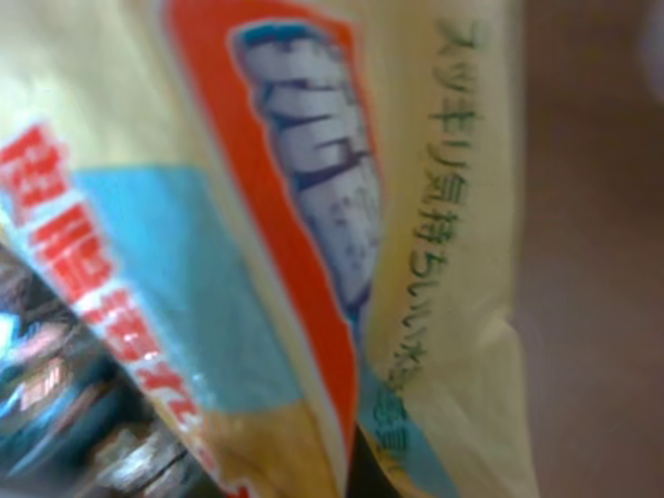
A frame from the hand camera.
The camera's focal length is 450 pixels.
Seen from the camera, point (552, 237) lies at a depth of 283 mm.
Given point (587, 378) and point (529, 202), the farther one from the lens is point (529, 202).
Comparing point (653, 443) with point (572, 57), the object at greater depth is point (572, 57).
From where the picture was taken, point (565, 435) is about 258 mm away.
